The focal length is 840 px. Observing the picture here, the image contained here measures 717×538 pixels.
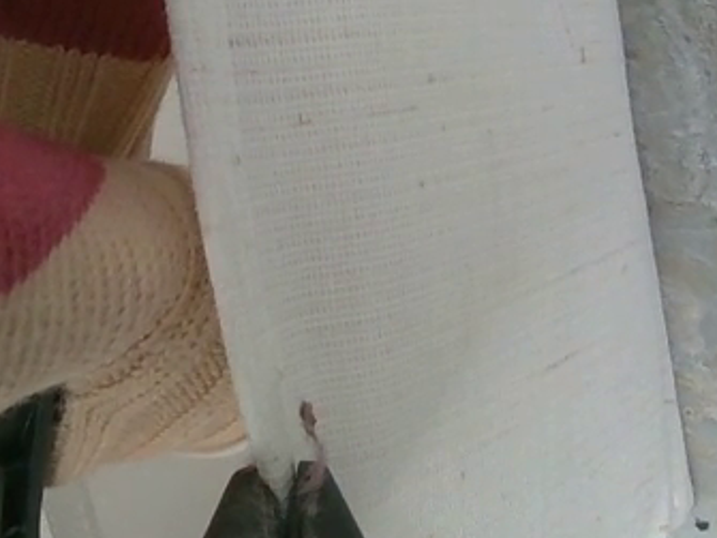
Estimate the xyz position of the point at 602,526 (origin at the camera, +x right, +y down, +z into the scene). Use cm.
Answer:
(4.3, 4.6, 16.0)

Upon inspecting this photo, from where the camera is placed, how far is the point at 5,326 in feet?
0.211

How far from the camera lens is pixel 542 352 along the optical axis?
0.146 m

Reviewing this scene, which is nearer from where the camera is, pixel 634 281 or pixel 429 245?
pixel 429 245

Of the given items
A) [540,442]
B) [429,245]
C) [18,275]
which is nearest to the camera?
[18,275]

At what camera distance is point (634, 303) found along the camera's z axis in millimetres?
165

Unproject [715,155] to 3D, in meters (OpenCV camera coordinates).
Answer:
(0.064, -0.021, 0.156)

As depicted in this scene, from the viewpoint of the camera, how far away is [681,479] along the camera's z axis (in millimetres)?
172

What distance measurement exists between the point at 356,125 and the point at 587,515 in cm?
8.6

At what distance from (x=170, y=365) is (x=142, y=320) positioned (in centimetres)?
1.5

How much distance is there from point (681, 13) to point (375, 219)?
0.258ft

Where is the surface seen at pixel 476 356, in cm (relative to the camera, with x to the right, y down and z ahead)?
(1.8, 1.3, 13.3)

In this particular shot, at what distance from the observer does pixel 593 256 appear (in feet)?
0.521

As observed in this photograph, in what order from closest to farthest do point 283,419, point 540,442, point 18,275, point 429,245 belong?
1. point 18,275
2. point 283,419
3. point 429,245
4. point 540,442

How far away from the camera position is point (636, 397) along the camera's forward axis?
0.165 meters

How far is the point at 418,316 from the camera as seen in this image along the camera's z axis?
0.122m

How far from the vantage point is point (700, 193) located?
0.522 feet

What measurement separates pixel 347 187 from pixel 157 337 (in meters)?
0.034

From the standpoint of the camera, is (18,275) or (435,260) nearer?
(18,275)

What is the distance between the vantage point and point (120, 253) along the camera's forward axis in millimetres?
79

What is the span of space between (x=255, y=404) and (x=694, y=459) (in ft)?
0.357

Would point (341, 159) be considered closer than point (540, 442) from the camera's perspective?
Yes

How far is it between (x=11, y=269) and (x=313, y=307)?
48 mm
